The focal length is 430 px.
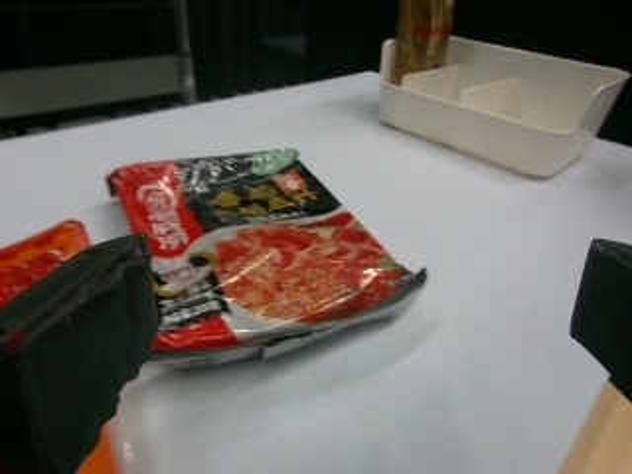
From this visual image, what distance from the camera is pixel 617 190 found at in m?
0.413

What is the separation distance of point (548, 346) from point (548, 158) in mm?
231

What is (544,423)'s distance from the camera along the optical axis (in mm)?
197

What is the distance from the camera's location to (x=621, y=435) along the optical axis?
0.194 meters

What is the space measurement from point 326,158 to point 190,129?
0.526 ft

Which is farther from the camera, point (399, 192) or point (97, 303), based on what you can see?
point (399, 192)

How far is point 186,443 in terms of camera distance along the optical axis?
0.180 metres

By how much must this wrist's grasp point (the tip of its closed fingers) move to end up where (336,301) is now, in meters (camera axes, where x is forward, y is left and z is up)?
(0.096, 0.002, -0.024)

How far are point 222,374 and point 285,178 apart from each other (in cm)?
17.4

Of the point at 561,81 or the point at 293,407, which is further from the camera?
the point at 561,81

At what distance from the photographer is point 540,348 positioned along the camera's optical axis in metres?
0.235

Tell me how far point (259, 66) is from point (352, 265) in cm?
265.5

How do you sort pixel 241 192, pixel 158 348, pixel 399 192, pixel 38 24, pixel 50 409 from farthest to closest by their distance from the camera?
pixel 38 24, pixel 399 192, pixel 241 192, pixel 158 348, pixel 50 409

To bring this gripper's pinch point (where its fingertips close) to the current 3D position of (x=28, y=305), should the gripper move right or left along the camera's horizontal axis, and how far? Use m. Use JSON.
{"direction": "left", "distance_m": 0.051}

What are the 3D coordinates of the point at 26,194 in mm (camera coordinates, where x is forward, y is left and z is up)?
(338, 227, 33)

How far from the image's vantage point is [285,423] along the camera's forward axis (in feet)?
0.625

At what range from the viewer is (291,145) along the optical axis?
0.453 m

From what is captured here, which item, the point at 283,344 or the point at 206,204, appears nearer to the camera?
the point at 283,344

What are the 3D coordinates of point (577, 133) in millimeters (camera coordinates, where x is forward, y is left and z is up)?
(391, -242, 96)

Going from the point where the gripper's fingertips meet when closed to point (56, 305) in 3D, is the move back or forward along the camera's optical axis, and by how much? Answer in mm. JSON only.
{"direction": "back", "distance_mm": 53}

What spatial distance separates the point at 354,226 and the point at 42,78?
167.0 centimetres

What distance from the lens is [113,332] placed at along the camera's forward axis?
0.073 m

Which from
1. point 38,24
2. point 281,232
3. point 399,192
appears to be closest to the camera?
point 281,232

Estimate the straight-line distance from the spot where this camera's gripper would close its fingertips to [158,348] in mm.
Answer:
105

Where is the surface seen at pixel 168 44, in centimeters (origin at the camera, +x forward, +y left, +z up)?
(202.4, 69.3, 90.7)

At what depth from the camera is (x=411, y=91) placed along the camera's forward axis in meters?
0.465

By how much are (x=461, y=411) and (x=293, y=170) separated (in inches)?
8.64
